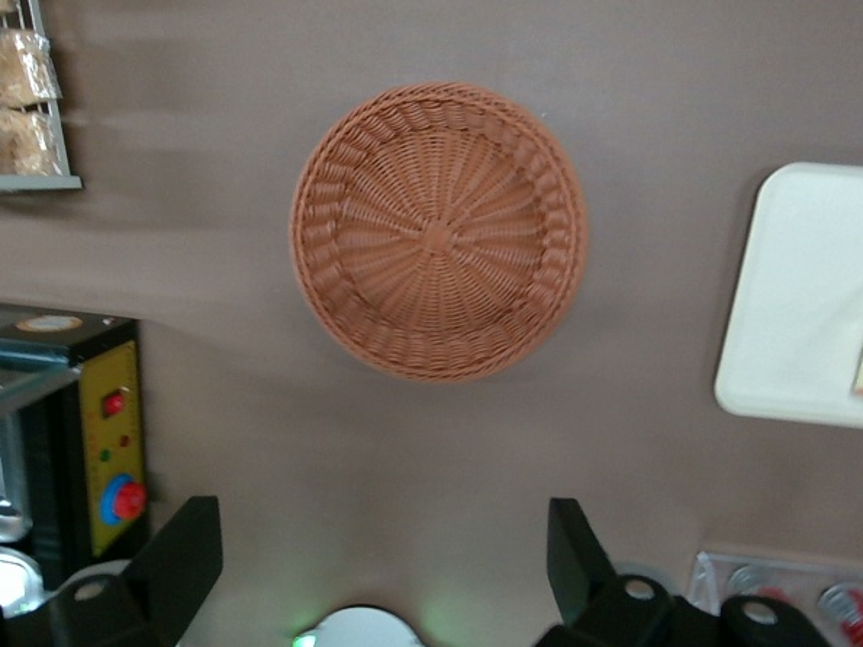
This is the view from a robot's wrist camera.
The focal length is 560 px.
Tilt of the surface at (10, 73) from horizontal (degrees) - 4 deg
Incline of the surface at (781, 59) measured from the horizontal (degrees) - 0 deg
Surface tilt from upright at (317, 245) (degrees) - 32 deg
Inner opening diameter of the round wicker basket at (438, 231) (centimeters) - 27.3 cm
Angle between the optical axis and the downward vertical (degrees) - 16 deg
